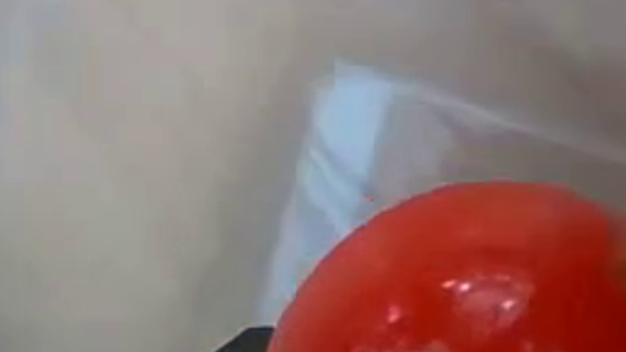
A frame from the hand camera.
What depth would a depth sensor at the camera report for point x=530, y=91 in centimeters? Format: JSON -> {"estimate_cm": 13.2}
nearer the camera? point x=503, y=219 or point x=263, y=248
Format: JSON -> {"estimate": "point x=503, y=219"}
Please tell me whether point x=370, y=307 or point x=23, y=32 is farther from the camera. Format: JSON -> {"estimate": "point x=23, y=32"}
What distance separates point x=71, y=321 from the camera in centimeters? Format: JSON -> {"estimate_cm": 15.6}
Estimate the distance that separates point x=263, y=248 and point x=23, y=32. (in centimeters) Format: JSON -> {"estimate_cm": 6.2}
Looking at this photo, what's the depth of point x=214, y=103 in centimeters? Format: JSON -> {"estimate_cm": 14.8}
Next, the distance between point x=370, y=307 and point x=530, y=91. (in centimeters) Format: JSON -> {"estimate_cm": 6.6}
